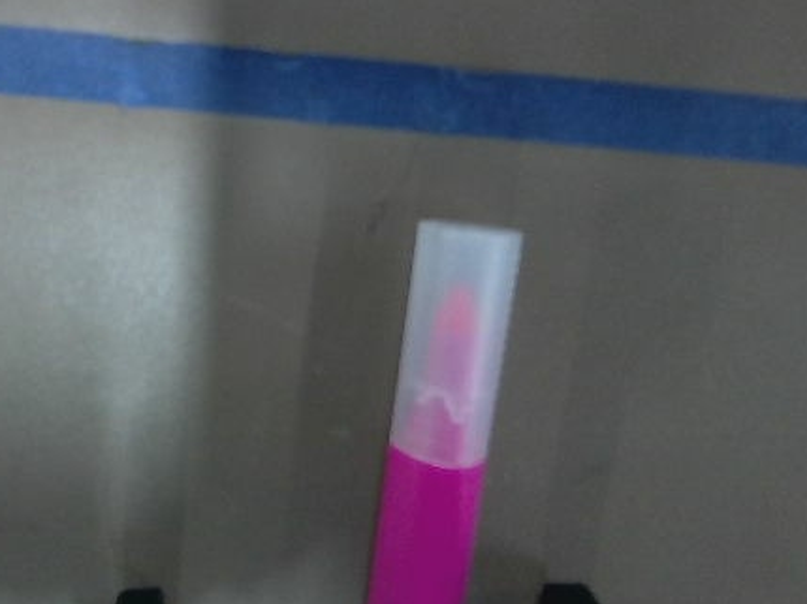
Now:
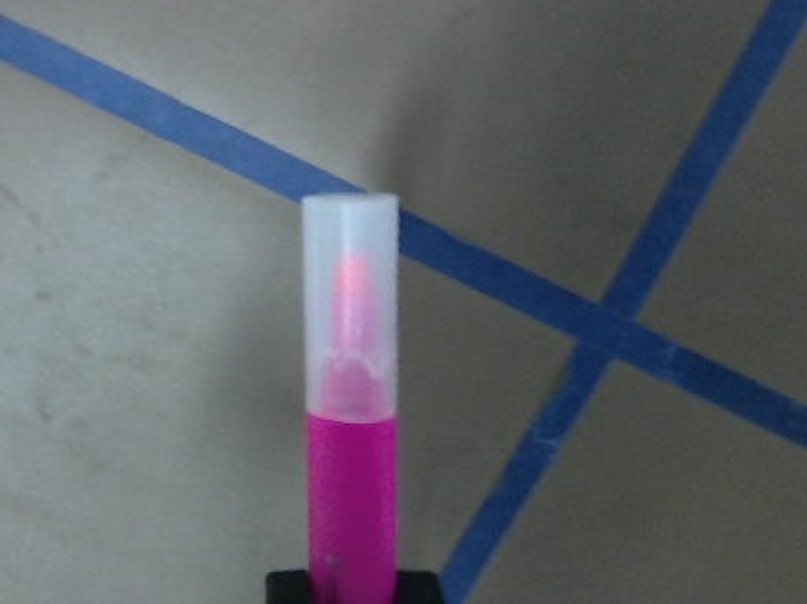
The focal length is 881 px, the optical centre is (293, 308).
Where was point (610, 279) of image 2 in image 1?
out of view
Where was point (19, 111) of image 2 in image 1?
[209, 177]
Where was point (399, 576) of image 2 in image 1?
on the gripper
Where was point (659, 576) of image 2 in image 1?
out of view
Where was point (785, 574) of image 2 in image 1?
out of view
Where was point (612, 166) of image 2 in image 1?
out of view
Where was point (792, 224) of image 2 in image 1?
out of view
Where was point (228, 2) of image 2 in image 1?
out of view
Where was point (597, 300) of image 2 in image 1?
out of view
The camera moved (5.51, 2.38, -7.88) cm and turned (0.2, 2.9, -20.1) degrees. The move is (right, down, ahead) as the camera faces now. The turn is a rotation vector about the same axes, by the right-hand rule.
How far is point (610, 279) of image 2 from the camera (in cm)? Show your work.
Same point in image 1: out of view, so can't triangulate
Estimated depth ≈ 22.4 cm
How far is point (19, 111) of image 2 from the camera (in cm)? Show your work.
Same point in image 1: (209, 177)
Lens distortion: small
With the camera's turn undone = (209, 177) rotated by (-0.2, -2.9, 20.1) degrees = (215, 151)
Disparity in x = 215 − 19 = 196 px
Pixels from centre = 215 − 293 = -78 px
Depth = (focal length × move right − pixels from centre × move ahead) / disparity = (881 × 5.51 − (-78) × (-7.88)) / 196 = (4854.31 − 614.64) / 196 = 4239.67 / 196 = 21.6 cm
